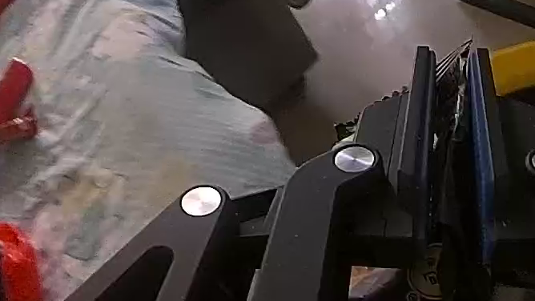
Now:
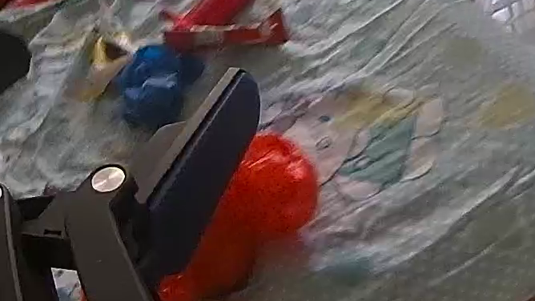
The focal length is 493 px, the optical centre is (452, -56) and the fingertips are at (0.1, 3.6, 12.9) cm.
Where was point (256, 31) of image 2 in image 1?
[18, 126]
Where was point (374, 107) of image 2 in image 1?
[86, 189]
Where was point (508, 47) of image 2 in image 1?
[183, 117]
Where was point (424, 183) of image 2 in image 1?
[103, 260]
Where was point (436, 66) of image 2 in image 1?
[124, 144]
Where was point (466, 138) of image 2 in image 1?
[134, 215]
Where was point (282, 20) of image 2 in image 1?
[35, 112]
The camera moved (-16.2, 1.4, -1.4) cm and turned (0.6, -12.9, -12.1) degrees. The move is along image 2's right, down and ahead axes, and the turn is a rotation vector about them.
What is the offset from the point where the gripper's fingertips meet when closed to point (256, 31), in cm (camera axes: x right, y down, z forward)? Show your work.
Match in image 1: (18, 126)
Lens distortion: too large to triangulate
Estimated depth: about 34.6 cm
Right of the camera: about -14.7 cm
Down from the camera: about 6.6 cm
Offset = (right, down, depth) - fingertips = (-14.7, 6.6, 34.6) - (0.1, 3.6, 12.9) = (-14.8, 3.0, 21.7) cm
If I closed now, would that point be between the fingertips? no
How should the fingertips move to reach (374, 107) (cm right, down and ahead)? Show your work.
Match in image 1: (86, 189)
Lens distortion: too large to triangulate
Estimated depth: about 28.3 cm
Right of the camera: about -4.7 cm
Down from the camera: about 9.9 cm
Offset = (right, down, depth) - fingertips = (-4.7, 9.9, 28.3) - (0.1, 3.6, 12.9) = (-4.8, 6.3, 15.4) cm
If I closed now, would that point be between the fingertips? no
